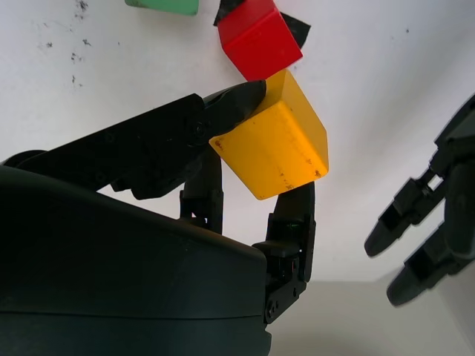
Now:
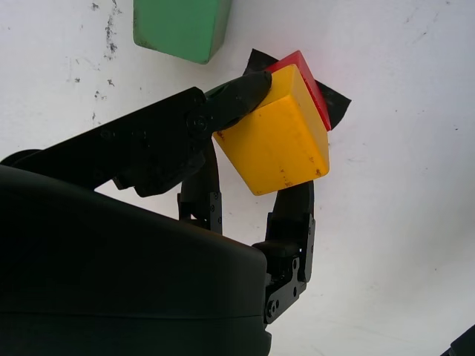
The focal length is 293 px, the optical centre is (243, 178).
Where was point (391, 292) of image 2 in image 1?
[351, 180]
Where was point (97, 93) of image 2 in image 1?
[73, 55]
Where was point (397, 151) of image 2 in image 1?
[349, 64]
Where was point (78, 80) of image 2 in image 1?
[50, 45]
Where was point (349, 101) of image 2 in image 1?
[308, 27]
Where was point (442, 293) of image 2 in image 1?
[388, 171]
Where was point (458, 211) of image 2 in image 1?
[396, 104]
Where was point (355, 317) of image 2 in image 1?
[326, 207]
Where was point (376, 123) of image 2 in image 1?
[332, 43]
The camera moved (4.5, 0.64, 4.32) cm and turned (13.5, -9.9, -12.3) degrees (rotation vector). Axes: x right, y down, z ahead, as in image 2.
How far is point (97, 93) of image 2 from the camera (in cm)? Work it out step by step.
Match in image 1: (73, 55)
Lens distortion: small
Corrected for the turn = (73, 55) rotated by (-13.5, 9.9, 12.3) degrees = (163, 112)
Shift in x = 163 − 97 = 66 px
Pixels from centre = 163 − 243 = -80 px
Depth = (focal length × move right − pixels from centre × move ahead) ÷ shift = (293 × 4.5 − (-80) × 4.32) ÷ 66 = (1318.5 − (-345.6)) ÷ 66 = 1664.1 ÷ 66 = 25.2 cm
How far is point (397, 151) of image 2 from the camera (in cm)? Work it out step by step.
Match in image 1: (349, 64)
Lens distortion: small
Corrected for the turn = (349, 64) rotated by (-13.5, 9.9, 12.3) degrees = (419, 162)
Shift in x = 419 − 397 = 22 px
Pixels from centre = 419 − 243 = 176 px
Depth = (focal length × move right − pixels from centre × move ahead) ÷ shift = (293 × 4.5 − 176 × 4.32) ÷ 22 = (1318.5 − 760.32) ÷ 22 = 558.18 ÷ 22 = 25.4 cm
